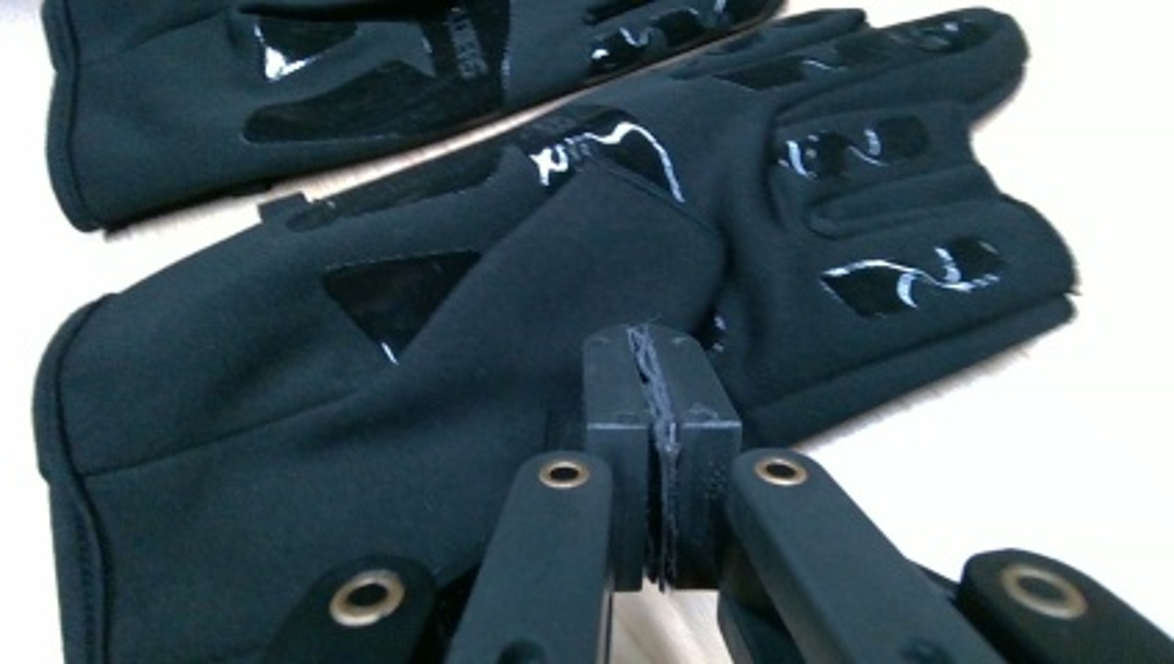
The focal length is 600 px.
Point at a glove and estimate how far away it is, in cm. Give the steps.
Pixel: (303, 397)
Edge pixels: (52, 514), (970, 155)
Size in the image = sqrt((970 - 52)^2 + (514 - 155)^2) = 986 px
Real size ≈ 17.6 cm
Depth = focal length * real size / size in the image = 600 * 17.6 / 986 = 10.7 cm
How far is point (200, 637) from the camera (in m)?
0.084
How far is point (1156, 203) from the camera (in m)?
0.127
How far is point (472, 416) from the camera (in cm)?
9.7
